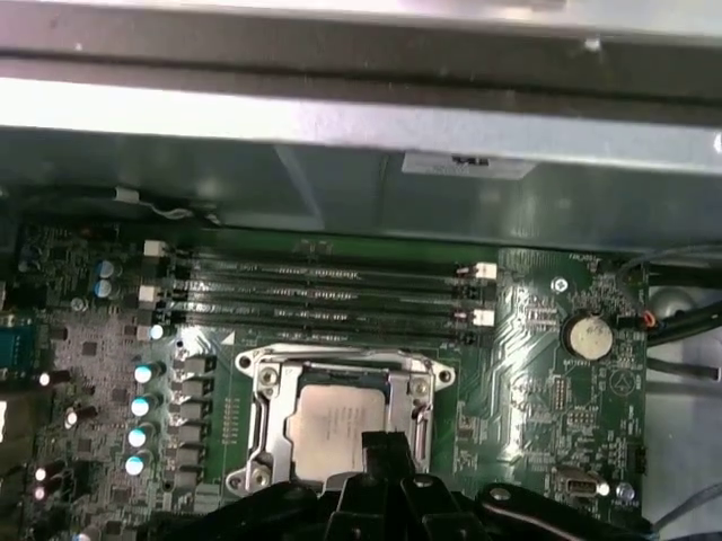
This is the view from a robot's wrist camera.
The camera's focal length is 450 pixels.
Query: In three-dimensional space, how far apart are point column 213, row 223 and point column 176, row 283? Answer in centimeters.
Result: 3.3
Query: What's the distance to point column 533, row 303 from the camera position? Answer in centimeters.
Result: 21.3
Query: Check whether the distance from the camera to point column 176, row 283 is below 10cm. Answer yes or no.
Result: no
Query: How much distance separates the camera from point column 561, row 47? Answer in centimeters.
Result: 6.4
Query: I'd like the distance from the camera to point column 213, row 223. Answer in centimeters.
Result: 21.3
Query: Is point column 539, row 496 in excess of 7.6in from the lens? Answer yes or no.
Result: no
